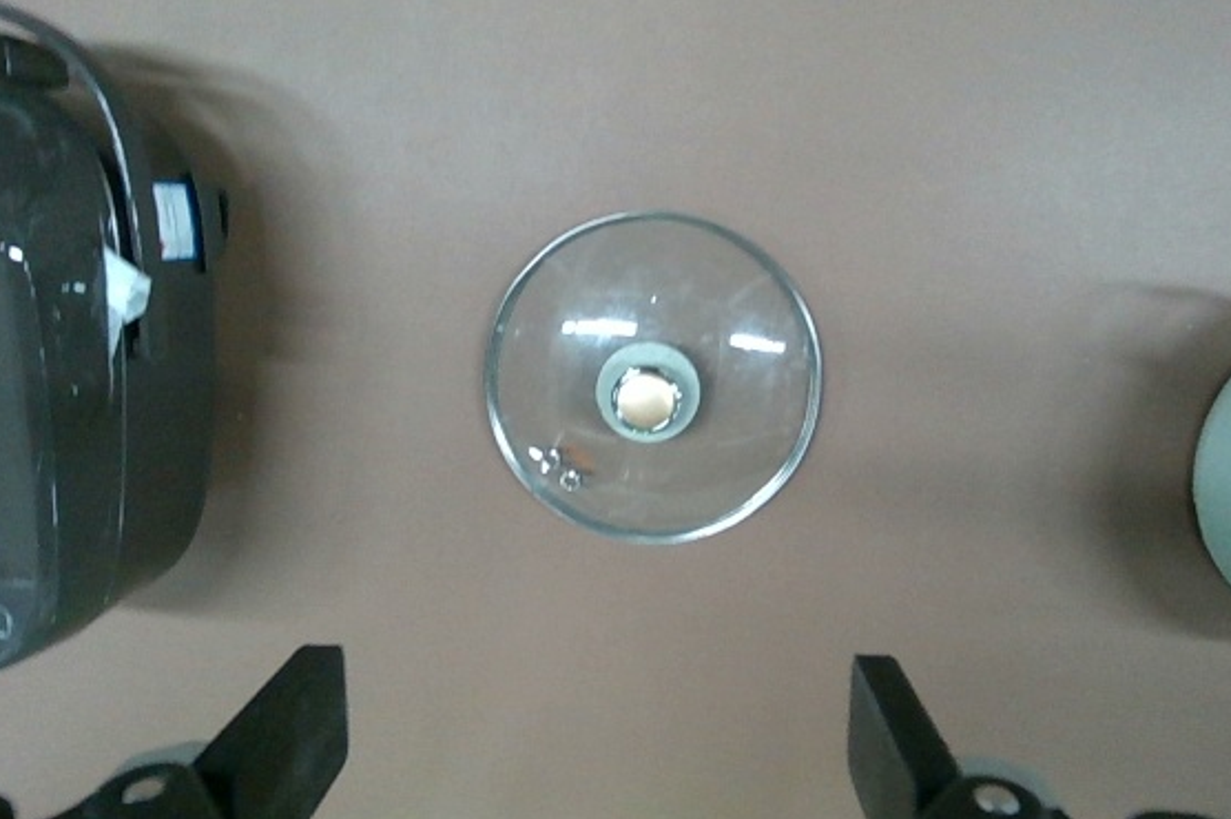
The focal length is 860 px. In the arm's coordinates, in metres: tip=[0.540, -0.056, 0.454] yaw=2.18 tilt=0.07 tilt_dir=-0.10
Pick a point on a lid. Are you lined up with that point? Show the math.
Lid: at (654, 377)
Going straight down, the gripper lands at: (665, 387)
Error right in the picture ≈ -0.007 m
Error up in the picture ≈ 0.007 m
Picture right, in the arm's axes = (cos(yaw), sin(yaw)) = (cos(2.18), sin(2.18)) = (-0.572, 0.820)
Picture up, in the arm's axes = (-sin(yaw), cos(yaw)) = (-0.820, -0.572)
Move = error right * picture right + error up * picture up = -0.007 * (-0.572, 0.820) + 0.007 * (-0.820, -0.572) = (-0.002, -0.010) m
Goal = tip + move = (0.540, -0.056) + (-0.002, -0.010) = (0.538, -0.066) m
Distance to move = sqrt((-0.002)^2 + (-0.010)^2) = 0.010 m
Lined up (within 0.02 m)? 0.010 < 0.02, so yes
